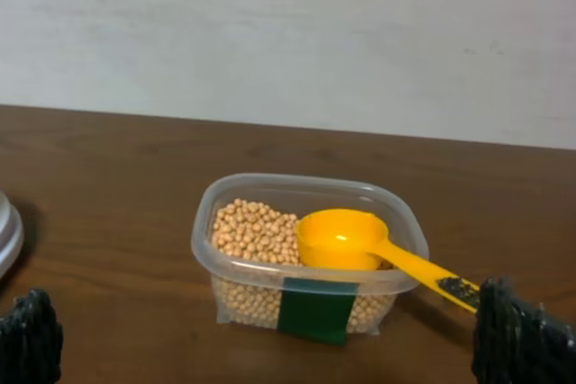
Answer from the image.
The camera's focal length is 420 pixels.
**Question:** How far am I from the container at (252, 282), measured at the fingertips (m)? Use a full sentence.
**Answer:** From the end effector fingertips to the container at (252, 282) it is 0.16 meters.

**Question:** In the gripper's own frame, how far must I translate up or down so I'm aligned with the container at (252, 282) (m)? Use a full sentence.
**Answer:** For the arm to point straight at the container at (252, 282), its up/down shift in the end effector's frame is 0.09 meters down.

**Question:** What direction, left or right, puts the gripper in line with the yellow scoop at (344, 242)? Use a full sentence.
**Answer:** To grasp the yellow scoop at (344, 242), the jaws have to slide right.

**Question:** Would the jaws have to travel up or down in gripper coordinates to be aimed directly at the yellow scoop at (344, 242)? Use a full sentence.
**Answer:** To aim directly at the yellow scoop at (344, 242), the end effector must shift, in its own frame, down.

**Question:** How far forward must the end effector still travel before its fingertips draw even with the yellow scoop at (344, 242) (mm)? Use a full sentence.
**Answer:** The fingertips would draw even with the yellow scoop at (344, 242) after a forward move of 182 millimeters.

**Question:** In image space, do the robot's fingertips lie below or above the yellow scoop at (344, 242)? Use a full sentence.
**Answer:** The robot's fingertips appear below the yellow scoop at (344, 242) in the shot.

